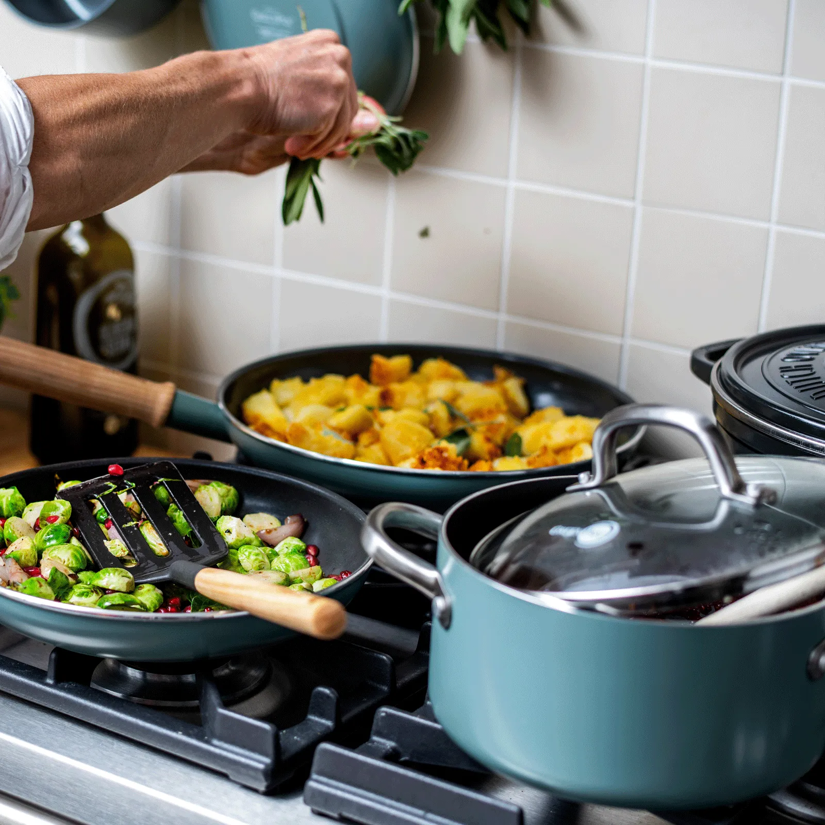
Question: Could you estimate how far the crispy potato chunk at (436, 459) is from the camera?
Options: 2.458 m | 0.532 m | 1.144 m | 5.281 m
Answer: 1.144 m

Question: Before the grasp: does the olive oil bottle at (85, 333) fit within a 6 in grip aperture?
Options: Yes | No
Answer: Yes

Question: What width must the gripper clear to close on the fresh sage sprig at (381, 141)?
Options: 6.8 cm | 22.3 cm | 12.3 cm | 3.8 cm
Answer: 6.8 cm

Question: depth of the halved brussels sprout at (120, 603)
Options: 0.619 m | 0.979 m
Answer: 0.979 m

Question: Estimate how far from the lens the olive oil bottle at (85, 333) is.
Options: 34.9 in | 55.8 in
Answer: 55.8 in

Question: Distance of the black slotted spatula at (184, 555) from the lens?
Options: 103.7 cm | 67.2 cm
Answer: 103.7 cm

